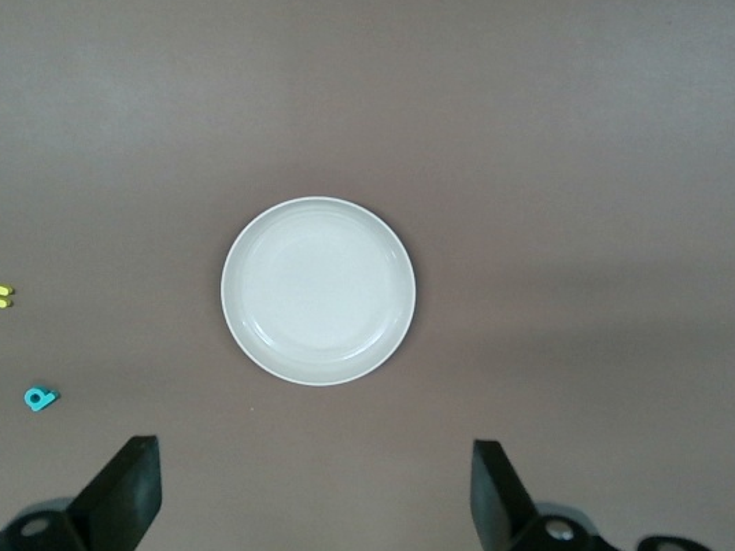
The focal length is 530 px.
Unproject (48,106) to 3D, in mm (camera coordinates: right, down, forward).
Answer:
(-324, -172, 523)

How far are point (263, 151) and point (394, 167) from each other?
13.4 cm

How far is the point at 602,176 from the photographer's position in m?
0.542

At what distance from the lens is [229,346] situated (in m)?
0.578

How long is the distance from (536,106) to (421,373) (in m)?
0.303

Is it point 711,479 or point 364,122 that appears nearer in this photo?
point 364,122

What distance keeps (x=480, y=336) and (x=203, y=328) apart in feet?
0.982

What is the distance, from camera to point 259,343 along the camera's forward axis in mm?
566

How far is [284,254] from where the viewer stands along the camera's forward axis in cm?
55.2

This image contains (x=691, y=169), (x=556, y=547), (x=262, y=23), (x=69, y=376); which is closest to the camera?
(x=556, y=547)

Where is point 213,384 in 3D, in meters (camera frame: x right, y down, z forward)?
(-0.171, 0.120, 0.587)

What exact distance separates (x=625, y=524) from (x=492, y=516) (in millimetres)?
607

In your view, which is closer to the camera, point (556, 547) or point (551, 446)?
point (556, 547)

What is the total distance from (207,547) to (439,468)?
290 millimetres

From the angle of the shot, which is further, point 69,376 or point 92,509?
point 69,376

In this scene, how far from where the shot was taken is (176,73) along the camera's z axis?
51.7 cm

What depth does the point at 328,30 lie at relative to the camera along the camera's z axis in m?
0.511

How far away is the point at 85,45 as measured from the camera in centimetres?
51.1

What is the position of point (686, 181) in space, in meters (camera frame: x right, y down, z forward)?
(0.327, -0.096, 0.544)

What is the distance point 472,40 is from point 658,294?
329 mm

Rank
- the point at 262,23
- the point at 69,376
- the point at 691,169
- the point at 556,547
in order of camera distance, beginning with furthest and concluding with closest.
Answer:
the point at 69,376, the point at 691,169, the point at 262,23, the point at 556,547

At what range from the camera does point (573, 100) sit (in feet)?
1.727

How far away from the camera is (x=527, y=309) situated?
57.0 centimetres
